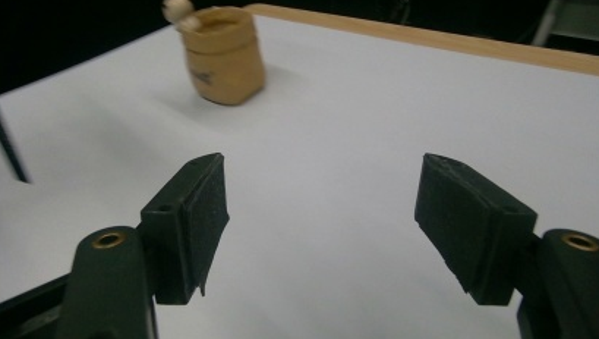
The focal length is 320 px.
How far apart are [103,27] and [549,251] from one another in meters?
0.793

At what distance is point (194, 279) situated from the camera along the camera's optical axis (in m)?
0.072

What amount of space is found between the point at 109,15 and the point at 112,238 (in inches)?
29.34

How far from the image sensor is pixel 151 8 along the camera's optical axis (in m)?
0.688

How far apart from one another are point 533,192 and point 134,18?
2.512ft

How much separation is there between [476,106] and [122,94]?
1.270ft

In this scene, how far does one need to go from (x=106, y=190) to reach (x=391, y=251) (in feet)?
0.750

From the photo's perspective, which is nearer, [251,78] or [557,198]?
[557,198]

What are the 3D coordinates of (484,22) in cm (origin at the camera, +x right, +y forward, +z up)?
(83.1, 142.9, 66.1)

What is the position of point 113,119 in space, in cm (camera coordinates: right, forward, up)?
(-20.2, 34.2, 5.4)

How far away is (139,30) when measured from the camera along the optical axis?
690 mm

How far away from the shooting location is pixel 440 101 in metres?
0.297

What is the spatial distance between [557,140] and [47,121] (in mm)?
495

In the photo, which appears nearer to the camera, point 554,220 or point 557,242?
point 557,242

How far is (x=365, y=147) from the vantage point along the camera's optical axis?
263 mm

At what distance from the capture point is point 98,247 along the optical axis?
62 mm

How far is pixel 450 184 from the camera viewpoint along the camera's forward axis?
8.4cm

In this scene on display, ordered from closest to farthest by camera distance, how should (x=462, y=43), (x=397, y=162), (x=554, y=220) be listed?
1. (x=554, y=220)
2. (x=397, y=162)
3. (x=462, y=43)

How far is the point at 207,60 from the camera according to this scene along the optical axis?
0.301 metres

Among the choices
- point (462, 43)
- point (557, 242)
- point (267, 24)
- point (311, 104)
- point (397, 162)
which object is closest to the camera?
point (557, 242)

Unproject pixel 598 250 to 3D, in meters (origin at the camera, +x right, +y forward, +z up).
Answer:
(0.058, 0.063, -0.016)

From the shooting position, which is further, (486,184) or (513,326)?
(513,326)

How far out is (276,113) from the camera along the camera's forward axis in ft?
1.029
